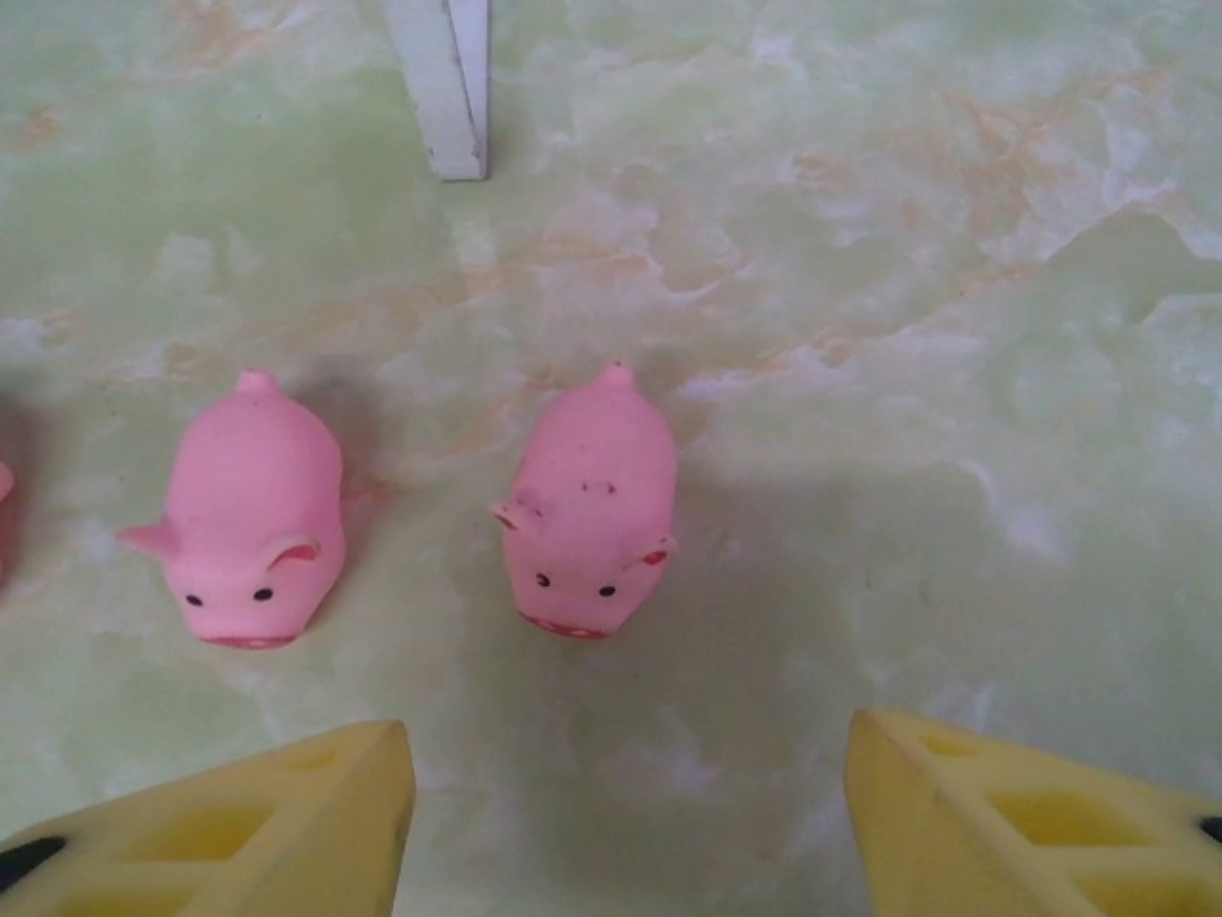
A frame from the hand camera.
- Would you mind estimating how wide the pig at [249, 543] is? In mm, please. A rough figure will do. Digits only.
= 35
